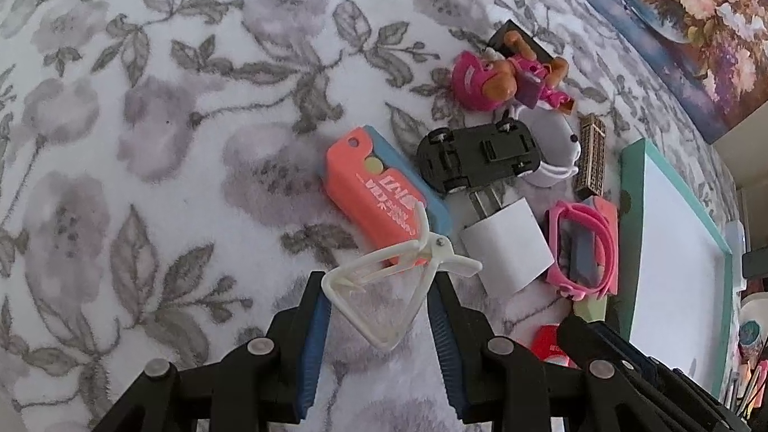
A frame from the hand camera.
Prompt: I'm trying to tell which is farther from the camera, the teal-rimmed tray or the upturned black toy car.
Response: teal-rimmed tray

Prompt: I'm trying to tell which is farther from the camera, the white charger block or the pink watch.
Response: pink watch

Prompt: please estimate depth for the white plastic clip
I need it in mm. Number only.
Response: 169

Prompt: how wide would u say the upturned black toy car is
I need it in mm. Number only.
Response: 35

